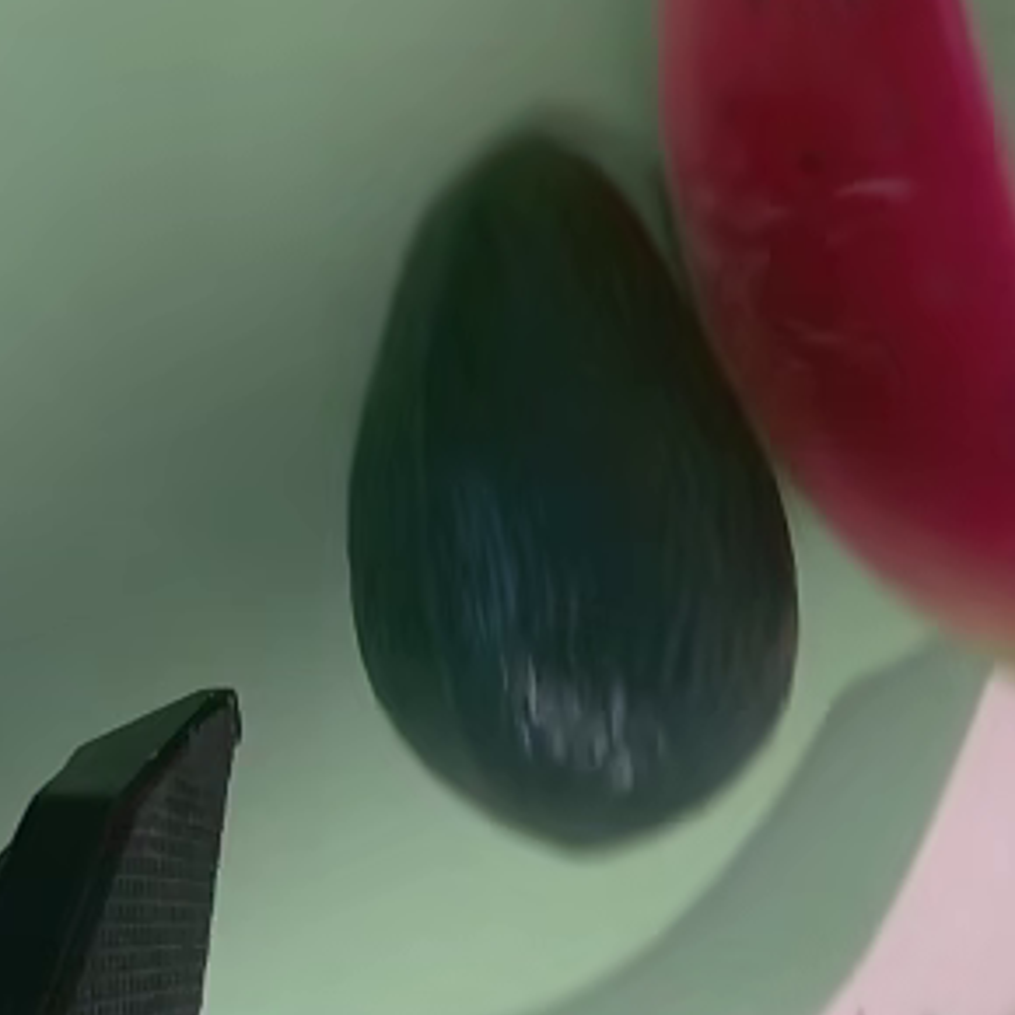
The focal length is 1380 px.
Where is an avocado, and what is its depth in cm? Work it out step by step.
Location: (572, 551)
Opposite edges: (353, 598), (739, 409)
Size in the image = sqrt((739 - 353)**2 + (598 - 409)**2) = 430 px
Real size ~ 6.1 cm
Depth = focal length * real size / size in the image = 1380 * 6.1 / 430 = 19.6 cm
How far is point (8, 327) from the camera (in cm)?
19.3
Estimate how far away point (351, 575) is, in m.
0.204
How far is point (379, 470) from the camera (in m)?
0.194
